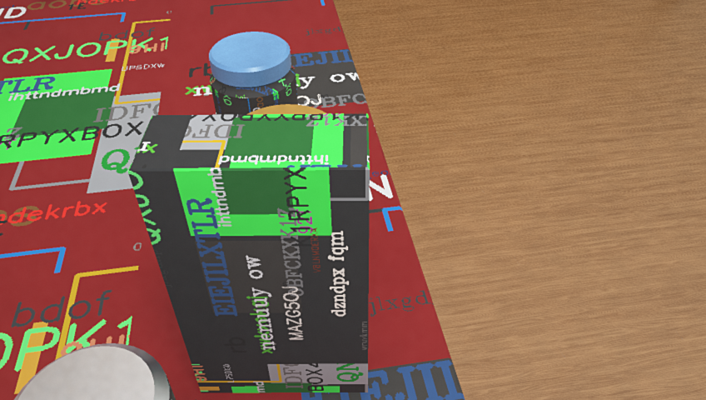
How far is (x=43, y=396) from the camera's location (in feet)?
0.664

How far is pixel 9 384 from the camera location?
35.7 cm

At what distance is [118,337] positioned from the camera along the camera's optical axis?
0.381m

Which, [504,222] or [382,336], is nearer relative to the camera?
[382,336]

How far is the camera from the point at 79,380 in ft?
0.678

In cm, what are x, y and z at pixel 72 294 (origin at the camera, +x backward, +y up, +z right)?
(-40.7, -6.3, -18.6)

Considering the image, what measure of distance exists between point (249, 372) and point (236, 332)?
0.120 ft

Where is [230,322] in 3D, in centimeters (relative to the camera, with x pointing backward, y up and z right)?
(-30.7, -6.1, -6.1)

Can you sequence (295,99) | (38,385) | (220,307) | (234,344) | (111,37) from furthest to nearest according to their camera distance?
(111,37) → (295,99) → (234,344) → (220,307) → (38,385)

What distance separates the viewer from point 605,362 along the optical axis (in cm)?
136.8

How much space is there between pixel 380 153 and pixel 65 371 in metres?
0.344

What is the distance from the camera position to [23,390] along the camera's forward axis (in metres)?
0.204

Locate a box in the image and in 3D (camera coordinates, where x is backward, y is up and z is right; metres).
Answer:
(262,245), at (-0.270, -0.020, -0.040)

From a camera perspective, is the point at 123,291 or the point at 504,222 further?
the point at 504,222

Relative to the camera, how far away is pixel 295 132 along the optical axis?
259mm

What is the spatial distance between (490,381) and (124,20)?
103.5 centimetres

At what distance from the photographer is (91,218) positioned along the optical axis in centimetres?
46.1

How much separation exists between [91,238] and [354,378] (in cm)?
22.9
